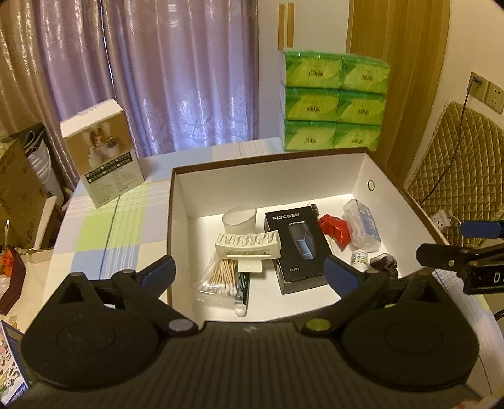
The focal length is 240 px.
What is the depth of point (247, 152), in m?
0.546
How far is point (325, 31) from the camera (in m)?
0.505
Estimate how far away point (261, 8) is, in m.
0.750
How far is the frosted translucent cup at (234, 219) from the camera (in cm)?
33.2
